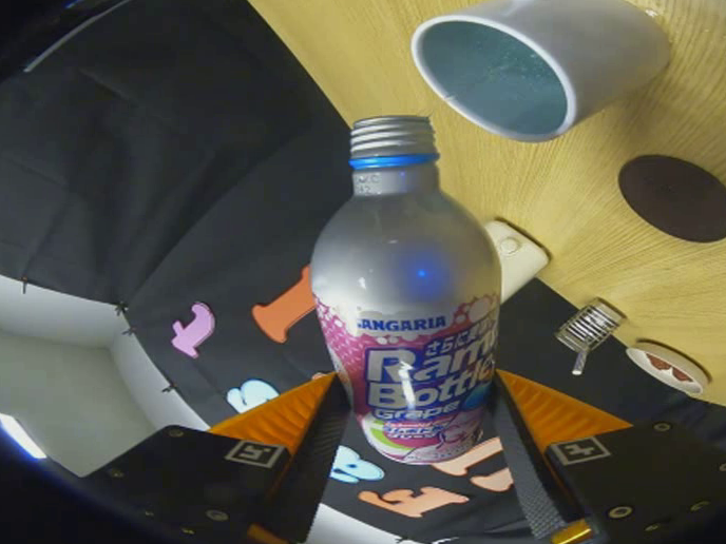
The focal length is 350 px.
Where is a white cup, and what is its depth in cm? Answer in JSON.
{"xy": [579, 46], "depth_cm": 7.0}
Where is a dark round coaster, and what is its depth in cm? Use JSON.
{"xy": [677, 197], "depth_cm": 14.6}
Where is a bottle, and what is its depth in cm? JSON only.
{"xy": [405, 268], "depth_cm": 8.9}
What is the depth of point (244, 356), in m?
0.66
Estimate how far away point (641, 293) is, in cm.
27.1
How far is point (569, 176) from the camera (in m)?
0.22
